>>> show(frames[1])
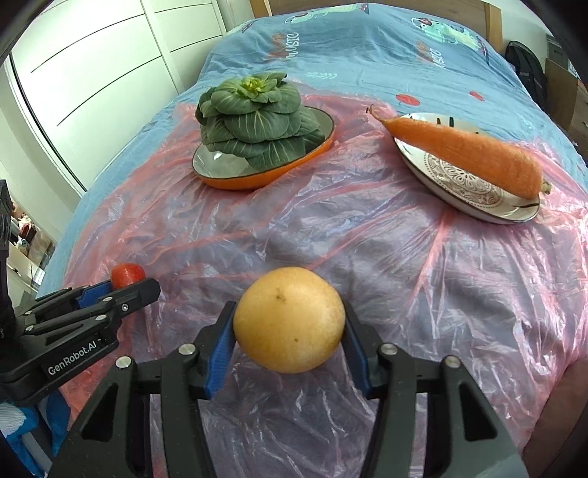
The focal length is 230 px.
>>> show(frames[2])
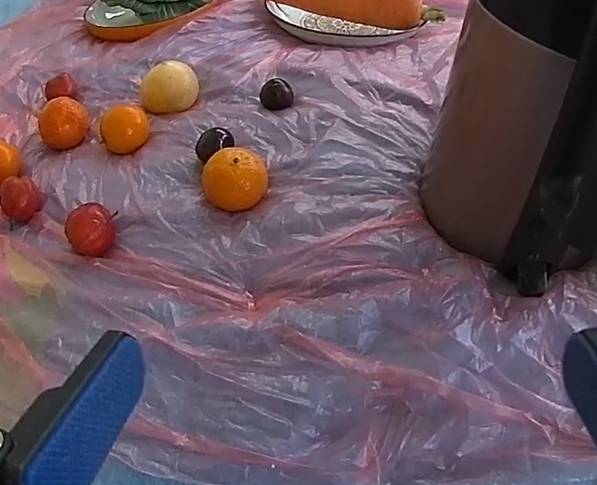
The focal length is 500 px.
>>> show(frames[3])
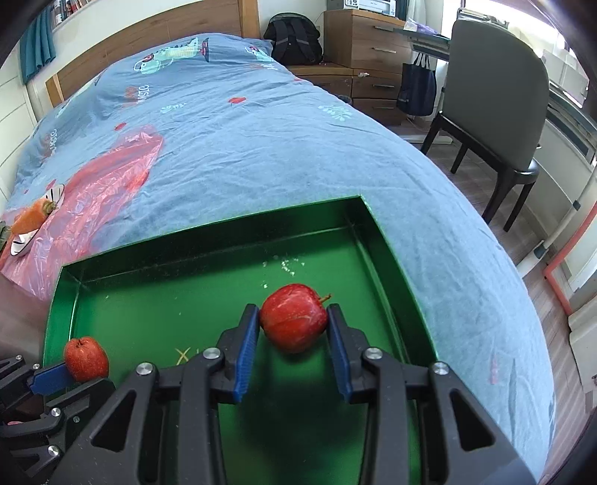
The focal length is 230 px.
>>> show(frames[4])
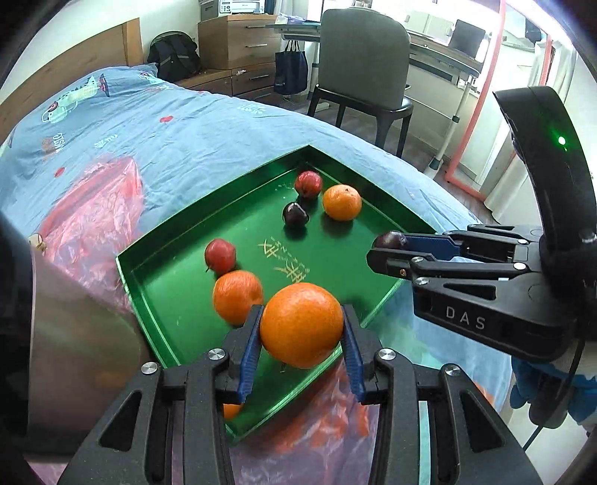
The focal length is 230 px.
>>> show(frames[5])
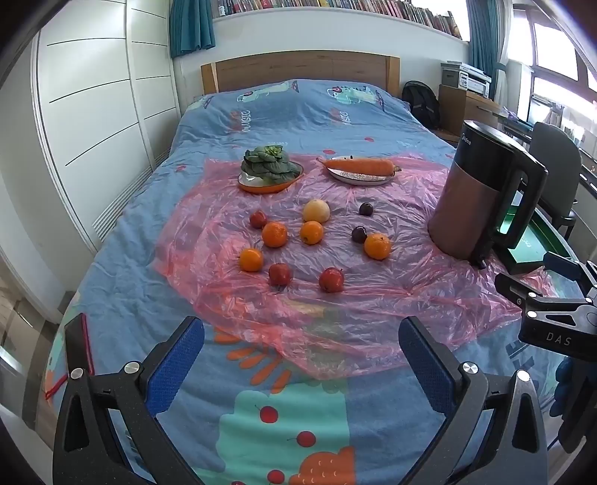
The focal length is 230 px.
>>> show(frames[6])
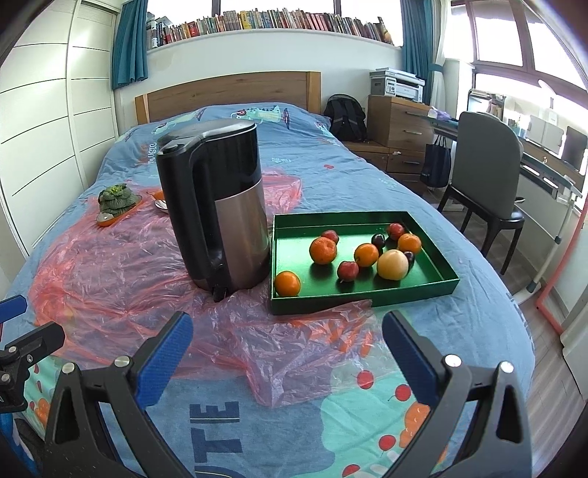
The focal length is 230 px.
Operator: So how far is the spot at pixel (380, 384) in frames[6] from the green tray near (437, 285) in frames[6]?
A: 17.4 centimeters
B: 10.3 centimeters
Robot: A
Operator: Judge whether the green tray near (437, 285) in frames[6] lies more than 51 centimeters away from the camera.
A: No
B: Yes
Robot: A
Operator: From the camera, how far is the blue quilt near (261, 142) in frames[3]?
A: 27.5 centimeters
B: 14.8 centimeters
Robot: A
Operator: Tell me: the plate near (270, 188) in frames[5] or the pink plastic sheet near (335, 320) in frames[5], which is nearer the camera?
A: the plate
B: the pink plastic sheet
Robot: B
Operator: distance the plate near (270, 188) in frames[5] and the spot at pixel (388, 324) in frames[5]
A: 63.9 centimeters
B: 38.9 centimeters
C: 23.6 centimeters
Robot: B
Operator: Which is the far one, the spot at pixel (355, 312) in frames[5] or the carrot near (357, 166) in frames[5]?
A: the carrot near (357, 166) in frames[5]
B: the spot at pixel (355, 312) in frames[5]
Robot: A
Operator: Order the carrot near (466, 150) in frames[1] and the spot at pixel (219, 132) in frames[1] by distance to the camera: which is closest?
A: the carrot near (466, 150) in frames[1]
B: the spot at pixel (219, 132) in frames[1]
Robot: A
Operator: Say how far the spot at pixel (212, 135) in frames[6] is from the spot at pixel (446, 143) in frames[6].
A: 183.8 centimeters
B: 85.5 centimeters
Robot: A
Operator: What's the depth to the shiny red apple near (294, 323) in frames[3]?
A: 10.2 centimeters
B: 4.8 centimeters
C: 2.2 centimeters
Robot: A
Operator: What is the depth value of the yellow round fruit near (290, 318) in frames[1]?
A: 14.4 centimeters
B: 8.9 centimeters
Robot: B
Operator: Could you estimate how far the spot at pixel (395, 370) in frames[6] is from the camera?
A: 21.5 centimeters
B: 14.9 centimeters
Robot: A
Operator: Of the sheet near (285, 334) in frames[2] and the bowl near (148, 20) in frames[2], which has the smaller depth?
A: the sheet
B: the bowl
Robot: A
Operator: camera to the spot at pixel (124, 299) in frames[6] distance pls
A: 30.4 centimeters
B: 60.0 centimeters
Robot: A
